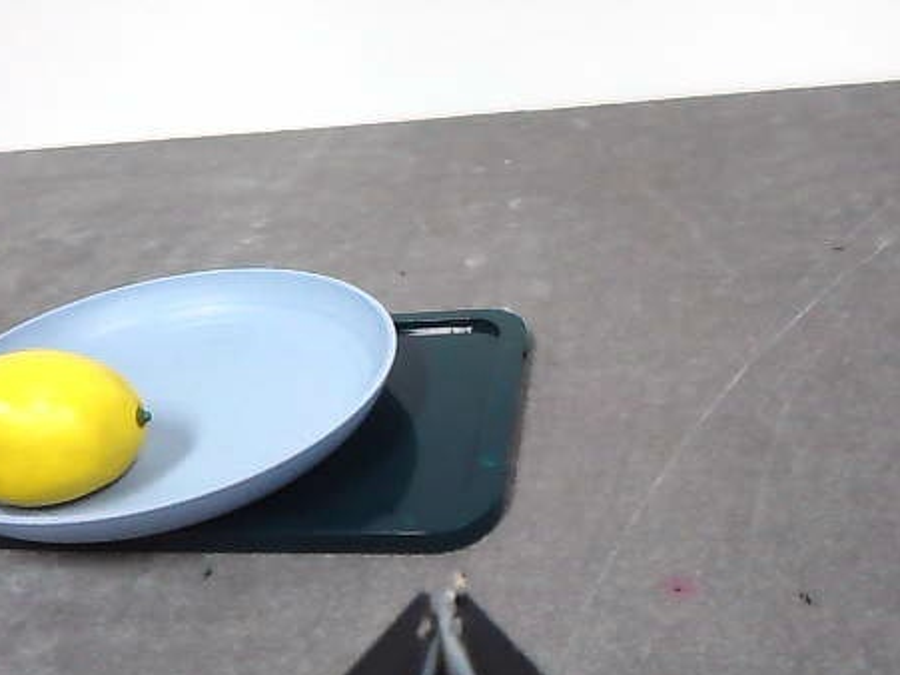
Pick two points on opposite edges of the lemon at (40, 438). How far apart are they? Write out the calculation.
Physical size ≈ 5.7 cm
Opposite edges: (23, 350), (54, 505)
Apparent size = √((54 - 23)² + (505 - 350)²) = 158 px
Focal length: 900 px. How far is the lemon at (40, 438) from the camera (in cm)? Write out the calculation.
Distance = focal length × physical size / apparent size = 900 × 5.7 / 158 = 32.5 cm
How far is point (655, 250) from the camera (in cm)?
48.5
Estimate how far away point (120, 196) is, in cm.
66.1
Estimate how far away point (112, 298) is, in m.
0.44
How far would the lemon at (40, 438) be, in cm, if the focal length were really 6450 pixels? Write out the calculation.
Distance = focal length × physical size / apparent size = 6450 × 5.7 / 158 = 232.7 cm
